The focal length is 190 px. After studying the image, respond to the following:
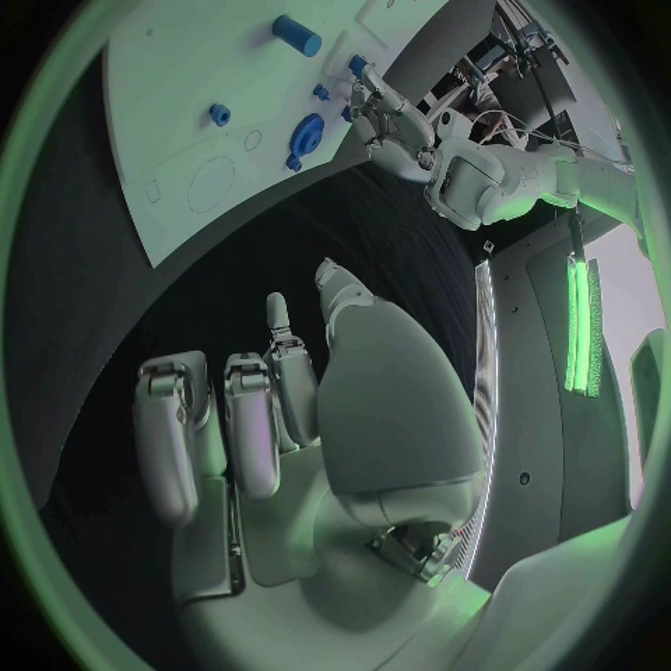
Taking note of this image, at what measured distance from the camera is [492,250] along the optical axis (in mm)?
2298

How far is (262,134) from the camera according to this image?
16.6 centimetres

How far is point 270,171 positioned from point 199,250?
0.501 feet

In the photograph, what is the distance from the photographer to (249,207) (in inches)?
12.00

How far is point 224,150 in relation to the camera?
142 mm

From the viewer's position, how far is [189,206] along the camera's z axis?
0.156 metres

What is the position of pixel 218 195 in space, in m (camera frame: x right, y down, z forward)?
(-0.141, -0.142, 0.187)

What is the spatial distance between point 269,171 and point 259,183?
0.071 feet

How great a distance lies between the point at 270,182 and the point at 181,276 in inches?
7.45

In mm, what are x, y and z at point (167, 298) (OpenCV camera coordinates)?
(-254, -46, 223)

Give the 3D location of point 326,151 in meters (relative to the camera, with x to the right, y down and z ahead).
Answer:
(-0.009, -0.304, 0.319)

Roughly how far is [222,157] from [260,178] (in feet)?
0.301

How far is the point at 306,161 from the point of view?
0.295 m

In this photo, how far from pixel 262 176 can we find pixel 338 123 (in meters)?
0.174

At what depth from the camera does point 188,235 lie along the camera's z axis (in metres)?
0.187

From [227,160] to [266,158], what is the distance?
71 millimetres

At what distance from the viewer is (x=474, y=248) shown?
244.2 centimetres

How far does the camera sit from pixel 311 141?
0.223 meters
